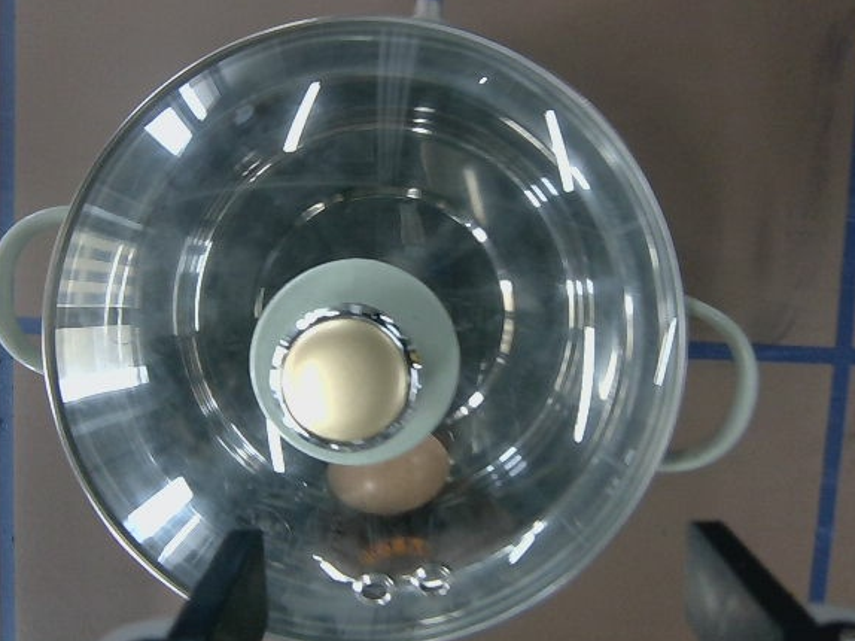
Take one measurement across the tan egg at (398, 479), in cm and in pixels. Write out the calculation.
Physical size ≈ 5.5 cm
Edge pixels: (338, 497), (449, 464)
Size in the image = √((449 - 338)² + (497 - 464)²) = 116 px
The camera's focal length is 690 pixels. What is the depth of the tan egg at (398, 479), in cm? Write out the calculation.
Distance = focal length · physical size / size in the image = 690 · 5.5 / 116 = 32.7 cm
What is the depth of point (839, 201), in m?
0.377
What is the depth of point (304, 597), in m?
0.276
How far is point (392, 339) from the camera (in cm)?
20.0
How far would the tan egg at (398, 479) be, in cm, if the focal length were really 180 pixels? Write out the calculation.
Distance = focal length · physical size / size in the image = 180 · 5.5 / 116 = 8.5 cm
